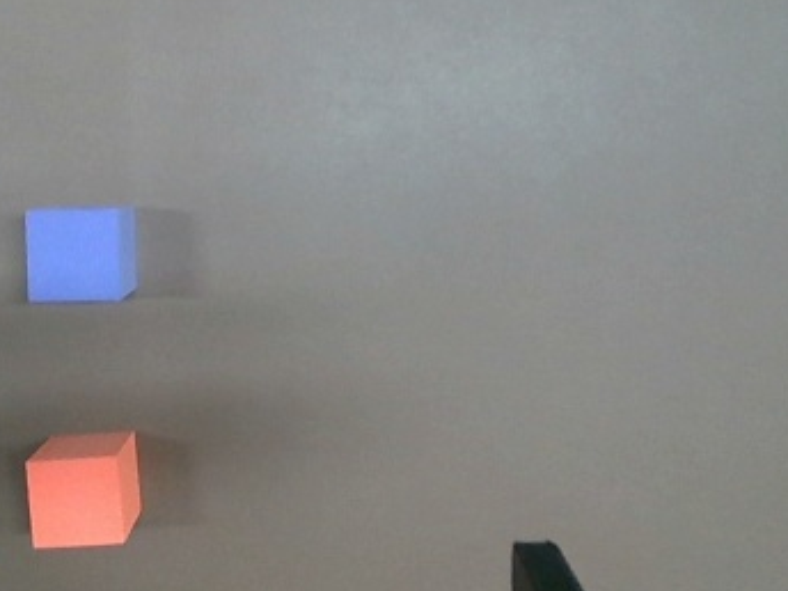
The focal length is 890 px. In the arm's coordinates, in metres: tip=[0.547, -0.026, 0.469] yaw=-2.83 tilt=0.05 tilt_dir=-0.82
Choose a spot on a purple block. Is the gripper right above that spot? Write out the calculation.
Purple block: at (81, 255)
Spot straight below the gripper: (304, 275)
Gap right in the image ≈ -0.143 m
Gap up in the image ≈ 0.022 m
Image right, in the arm's axes = (cos(yaw), sin(yaw)) = (cos(-2.83), sin(-2.83)) = (-0.952, -0.307)
Image up, in the arm's axes = (-sin(yaw), cos(yaw)) = (0.307, -0.952)
Move = gap right × image right + gap up × image up = -0.143 × (-0.952, -0.307) + 0.022 × (0.307, -0.952) = (0.143, 0.023) m
Target = tip + move = (0.547, -0.026) + (0.143, 0.023) = (0.690, -0.003) m
Distance to move = √(0.143² + 0.023²) = 0.145 m
Lined up (within 0.02 m)? 0.145 ≥ 0.02, so no
